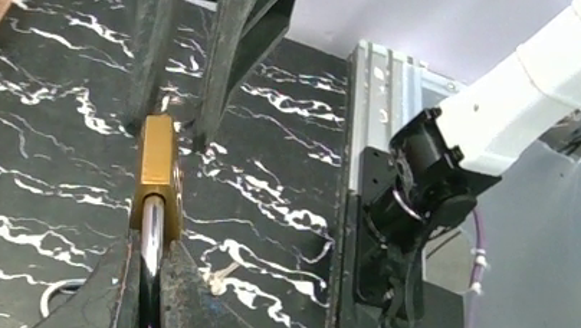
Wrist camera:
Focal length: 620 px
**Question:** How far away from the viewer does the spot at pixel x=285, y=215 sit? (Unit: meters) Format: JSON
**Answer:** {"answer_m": 0.638}

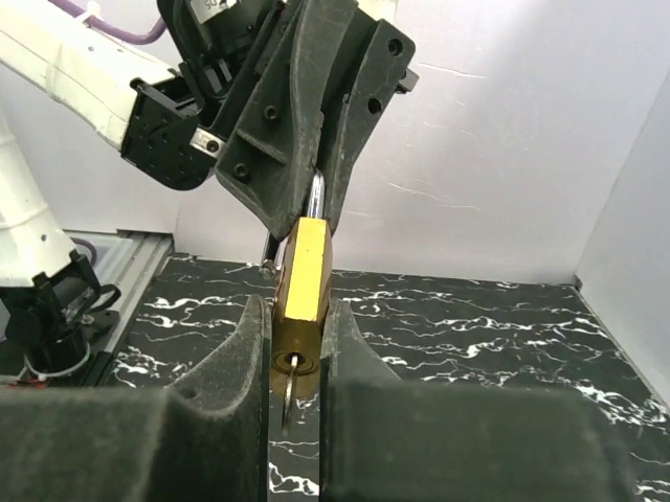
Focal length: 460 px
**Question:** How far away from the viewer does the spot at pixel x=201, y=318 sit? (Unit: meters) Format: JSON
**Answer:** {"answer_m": 0.633}

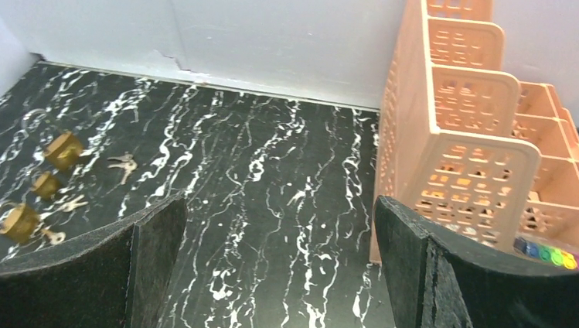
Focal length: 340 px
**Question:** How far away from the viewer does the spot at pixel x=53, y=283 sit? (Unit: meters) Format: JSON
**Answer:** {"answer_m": 0.068}

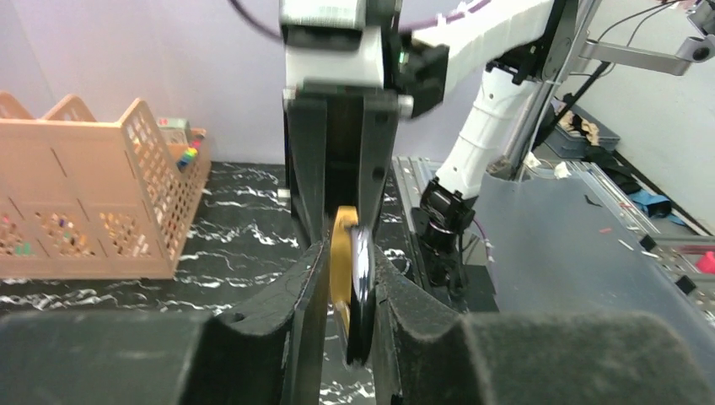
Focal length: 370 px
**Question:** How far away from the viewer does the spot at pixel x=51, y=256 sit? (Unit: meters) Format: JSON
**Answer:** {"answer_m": 0.529}

